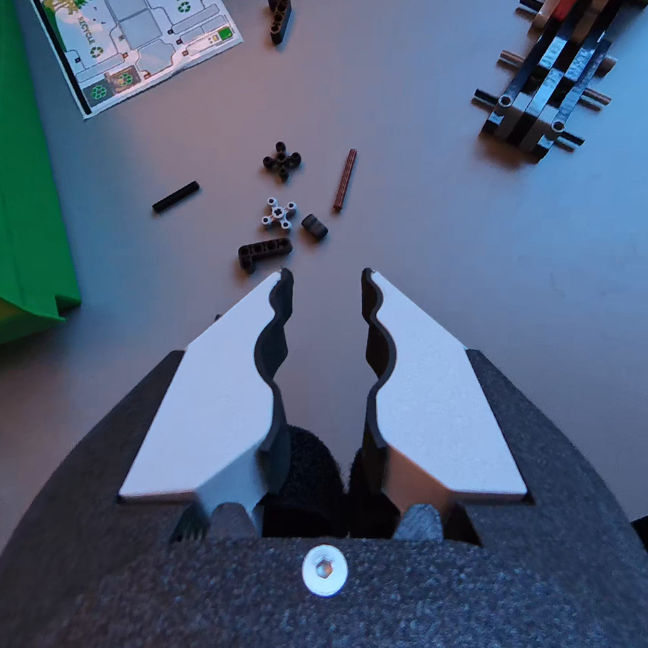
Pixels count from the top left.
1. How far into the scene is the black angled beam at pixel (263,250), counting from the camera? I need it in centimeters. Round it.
21
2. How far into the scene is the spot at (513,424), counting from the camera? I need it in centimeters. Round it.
8
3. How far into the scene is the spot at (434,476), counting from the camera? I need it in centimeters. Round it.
7
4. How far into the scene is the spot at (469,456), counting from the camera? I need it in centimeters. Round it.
7
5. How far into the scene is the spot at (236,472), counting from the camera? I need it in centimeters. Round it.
7
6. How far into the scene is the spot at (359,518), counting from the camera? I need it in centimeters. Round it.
20
